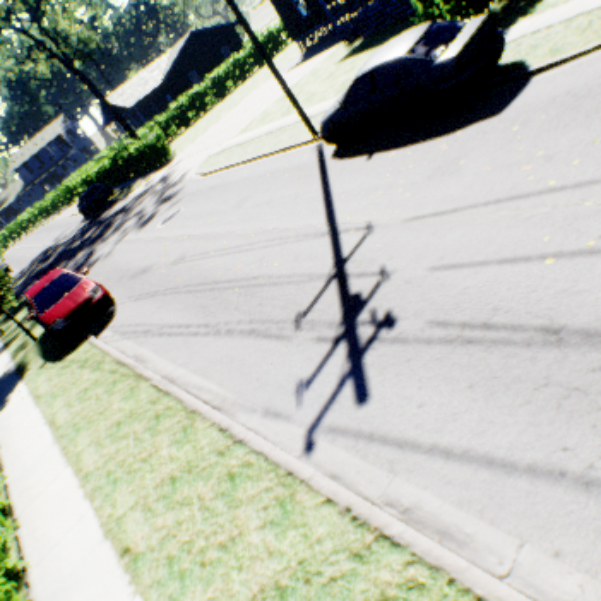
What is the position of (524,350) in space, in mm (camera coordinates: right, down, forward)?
(2162, 474, 5532)

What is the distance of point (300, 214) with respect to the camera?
12.4m

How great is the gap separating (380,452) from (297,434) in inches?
50.5

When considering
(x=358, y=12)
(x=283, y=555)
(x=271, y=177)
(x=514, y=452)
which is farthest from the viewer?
(x=358, y=12)

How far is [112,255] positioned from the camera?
22.3m

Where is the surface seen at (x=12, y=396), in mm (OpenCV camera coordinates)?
(-7828, 2580, 14374)

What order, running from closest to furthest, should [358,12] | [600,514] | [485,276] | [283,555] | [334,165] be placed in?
[600,514] → [283,555] → [485,276] → [334,165] → [358,12]

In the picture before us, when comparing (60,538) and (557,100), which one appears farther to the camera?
(557,100)

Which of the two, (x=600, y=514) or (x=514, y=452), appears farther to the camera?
(x=514, y=452)

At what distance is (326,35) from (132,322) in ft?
110

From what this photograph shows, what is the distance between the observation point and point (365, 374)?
6.66 meters

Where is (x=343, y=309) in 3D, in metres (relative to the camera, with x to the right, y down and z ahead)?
(0.60, 0.11, 8.13)

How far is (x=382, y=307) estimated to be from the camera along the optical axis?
7.56 m

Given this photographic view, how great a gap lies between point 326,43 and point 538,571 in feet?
121

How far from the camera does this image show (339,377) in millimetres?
6895

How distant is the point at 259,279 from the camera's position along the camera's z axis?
1084 centimetres

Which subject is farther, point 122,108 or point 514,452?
point 122,108

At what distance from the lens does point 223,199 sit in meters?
18.2

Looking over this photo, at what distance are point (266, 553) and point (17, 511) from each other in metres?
5.83

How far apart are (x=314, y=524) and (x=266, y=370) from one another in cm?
313

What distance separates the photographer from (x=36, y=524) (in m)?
8.18

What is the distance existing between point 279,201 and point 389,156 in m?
3.37

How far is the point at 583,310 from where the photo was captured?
5.49 metres
